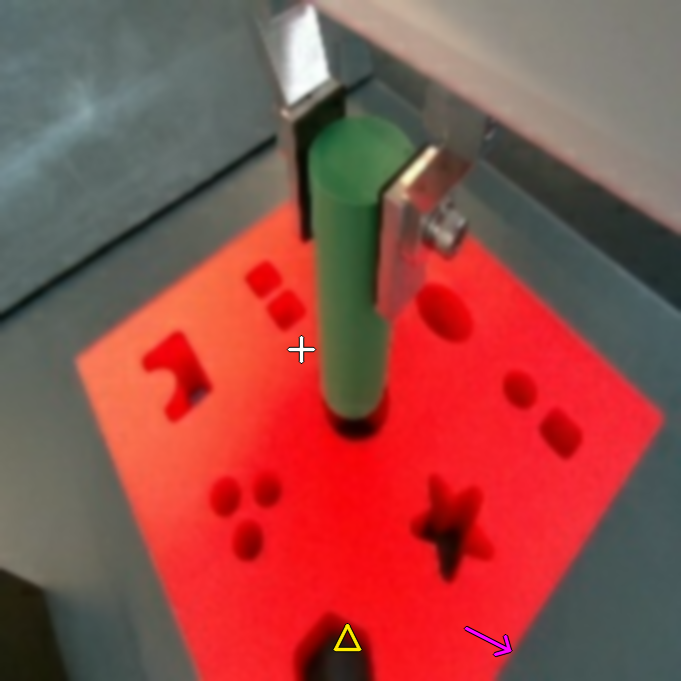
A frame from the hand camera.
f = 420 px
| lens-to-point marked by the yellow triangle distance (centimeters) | 19.5 |
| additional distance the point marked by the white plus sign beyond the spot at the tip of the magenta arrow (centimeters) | 6.8 |
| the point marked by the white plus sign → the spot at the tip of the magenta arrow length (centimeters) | 14.5 |
